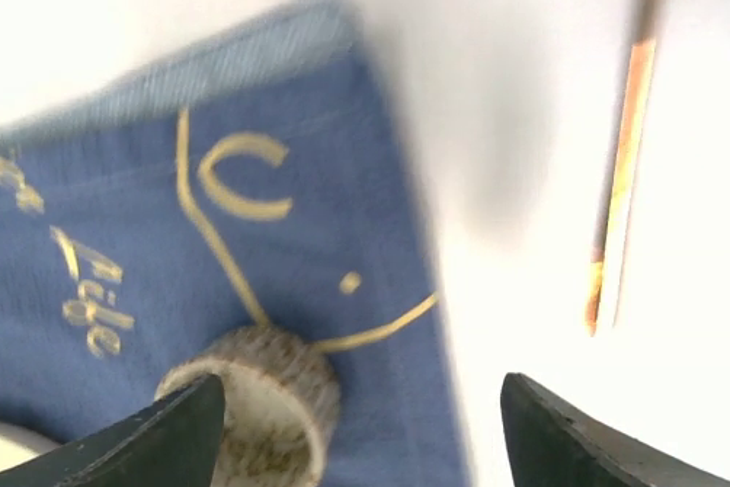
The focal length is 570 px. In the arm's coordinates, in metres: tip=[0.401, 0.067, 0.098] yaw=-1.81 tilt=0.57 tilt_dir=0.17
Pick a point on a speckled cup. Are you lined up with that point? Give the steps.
Speckled cup: pixel (279, 383)
Spot straight below the gripper: (411, 295)
Gap right in the image ≈ -0.040 m
Gap up in the image ≈ -0.026 m
Image right, in the arm's axes = (cos(yaw), sin(yaw)) = (cos(-1.81), sin(-1.81)) = (-0.237, -0.972)
Image up, in the arm's axes = (-sin(yaw), cos(yaw)) = (0.972, -0.237)
Move = gap right * image right + gap up * image up = -0.040 * (-0.237, -0.972) + (-0.026) * (0.972, -0.237) = (-0.016, 0.045) m
New position = tip + move = (0.401, 0.067) + (-0.016, 0.045) = (0.385, 0.112) m
Length of the move = sqrt((-0.016)^2 + 0.045^2) = 0.048 m
Lined up (within 0.02 m)? 0.048 >= 0.02, so no
